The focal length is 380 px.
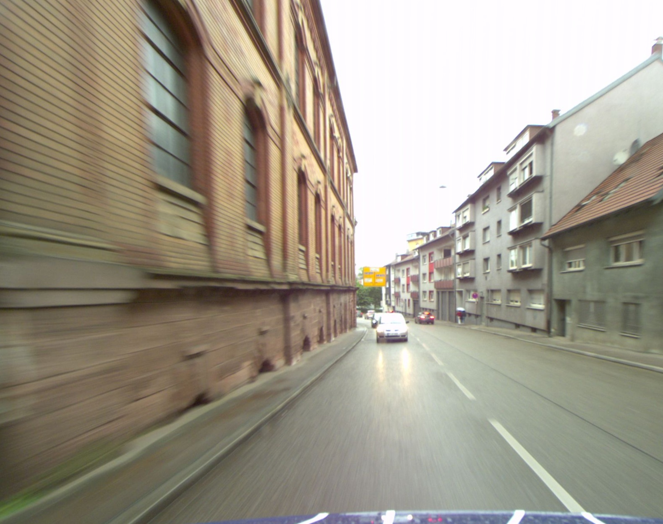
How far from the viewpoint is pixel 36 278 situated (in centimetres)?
350

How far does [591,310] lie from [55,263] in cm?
1827

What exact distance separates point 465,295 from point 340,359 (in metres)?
30.1

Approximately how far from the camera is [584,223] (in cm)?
1542

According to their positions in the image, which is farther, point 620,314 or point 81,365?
point 620,314

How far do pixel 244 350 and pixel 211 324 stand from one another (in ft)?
5.07

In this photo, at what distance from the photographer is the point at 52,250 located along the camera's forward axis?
3.82 metres

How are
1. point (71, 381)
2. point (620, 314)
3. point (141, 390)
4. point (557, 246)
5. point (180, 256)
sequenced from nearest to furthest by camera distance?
1. point (71, 381)
2. point (141, 390)
3. point (180, 256)
4. point (620, 314)
5. point (557, 246)

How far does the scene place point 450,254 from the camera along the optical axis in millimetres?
47822

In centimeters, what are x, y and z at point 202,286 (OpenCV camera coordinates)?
(-178, 39, 585)

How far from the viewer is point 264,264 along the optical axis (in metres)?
10.1

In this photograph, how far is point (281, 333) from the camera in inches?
428

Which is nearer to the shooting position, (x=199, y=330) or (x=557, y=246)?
(x=199, y=330)

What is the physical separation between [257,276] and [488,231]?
2922 centimetres

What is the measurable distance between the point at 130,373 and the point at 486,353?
42.7 ft

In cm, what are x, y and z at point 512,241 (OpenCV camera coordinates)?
(1347, -156, 2692)

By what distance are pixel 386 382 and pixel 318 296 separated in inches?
317

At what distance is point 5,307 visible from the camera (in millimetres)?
3212

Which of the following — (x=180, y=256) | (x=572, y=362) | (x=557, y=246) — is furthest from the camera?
(x=557, y=246)

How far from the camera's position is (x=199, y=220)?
23.1ft

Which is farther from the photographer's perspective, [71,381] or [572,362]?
[572,362]

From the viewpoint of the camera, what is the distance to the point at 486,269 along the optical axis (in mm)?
33827

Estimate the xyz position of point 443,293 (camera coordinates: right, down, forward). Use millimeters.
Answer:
(15258, 4189, 49235)
